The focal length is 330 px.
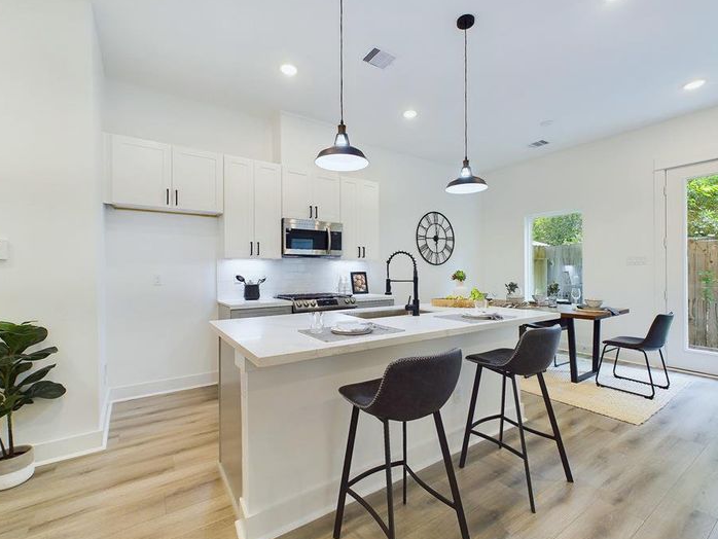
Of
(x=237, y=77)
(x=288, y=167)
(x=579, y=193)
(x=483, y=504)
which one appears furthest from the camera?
(x=579, y=193)

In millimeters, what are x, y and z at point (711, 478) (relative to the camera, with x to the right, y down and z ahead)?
(2144, 1272, 1984)

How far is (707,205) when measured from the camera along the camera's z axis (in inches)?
152

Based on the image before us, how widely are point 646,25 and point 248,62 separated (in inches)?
127

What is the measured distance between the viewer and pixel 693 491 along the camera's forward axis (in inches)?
73.9

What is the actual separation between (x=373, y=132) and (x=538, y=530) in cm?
436

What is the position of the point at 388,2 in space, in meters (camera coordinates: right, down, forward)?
(0.21, -1.87, 2.33)

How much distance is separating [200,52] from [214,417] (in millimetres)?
3158

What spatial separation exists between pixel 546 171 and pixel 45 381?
6.44 meters

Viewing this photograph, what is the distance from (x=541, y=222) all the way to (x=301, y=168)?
412cm

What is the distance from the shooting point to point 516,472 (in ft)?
6.81

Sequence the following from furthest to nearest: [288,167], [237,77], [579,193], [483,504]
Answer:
[579,193], [288,167], [237,77], [483,504]

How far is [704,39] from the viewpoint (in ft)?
8.72

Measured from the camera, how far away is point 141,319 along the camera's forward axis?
3.40 m

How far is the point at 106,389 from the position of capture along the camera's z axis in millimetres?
3078

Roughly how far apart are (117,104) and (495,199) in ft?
18.6

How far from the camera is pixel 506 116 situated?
4043 millimetres

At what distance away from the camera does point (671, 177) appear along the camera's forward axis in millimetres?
4076

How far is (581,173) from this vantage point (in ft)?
16.2

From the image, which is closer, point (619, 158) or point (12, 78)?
point (12, 78)

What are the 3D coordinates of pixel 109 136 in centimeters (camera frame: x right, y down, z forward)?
(-221, -118, 300)

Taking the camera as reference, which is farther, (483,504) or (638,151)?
(638,151)

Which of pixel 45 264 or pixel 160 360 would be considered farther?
pixel 160 360
